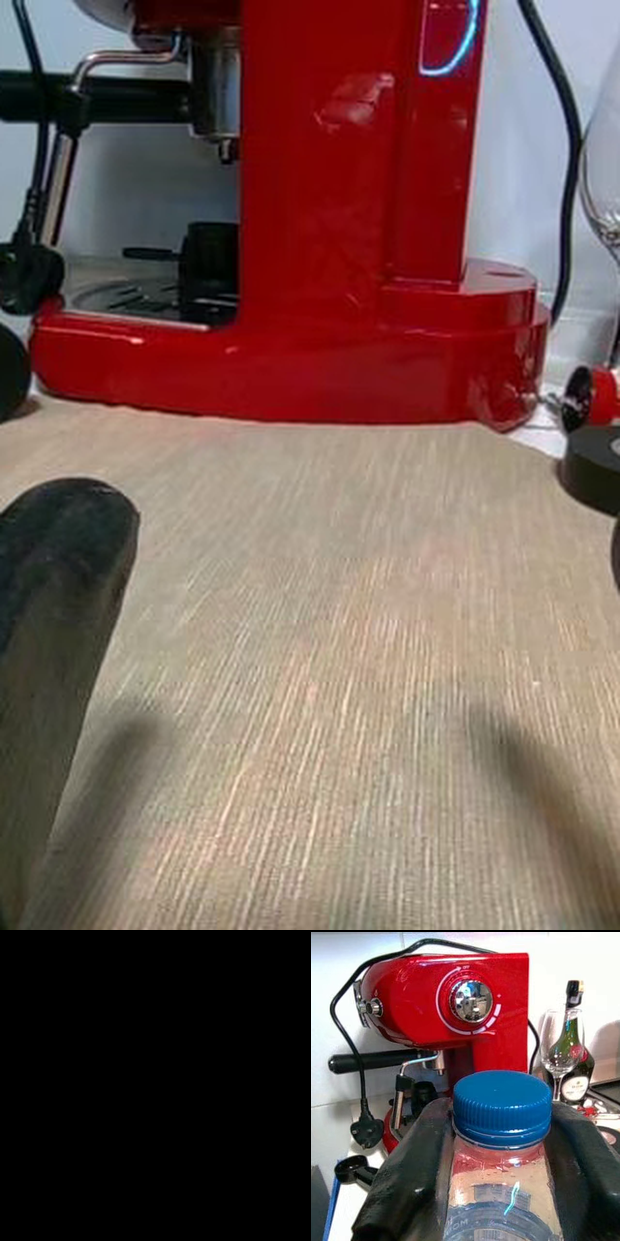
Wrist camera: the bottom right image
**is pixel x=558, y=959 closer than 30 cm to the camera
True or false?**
False

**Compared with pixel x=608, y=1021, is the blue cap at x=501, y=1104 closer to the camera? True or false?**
True

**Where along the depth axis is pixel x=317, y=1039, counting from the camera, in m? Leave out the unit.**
0.471

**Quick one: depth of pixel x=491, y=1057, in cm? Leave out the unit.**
34.4

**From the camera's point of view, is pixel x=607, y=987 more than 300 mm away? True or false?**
True

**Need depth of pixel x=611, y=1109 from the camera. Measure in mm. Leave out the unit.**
487

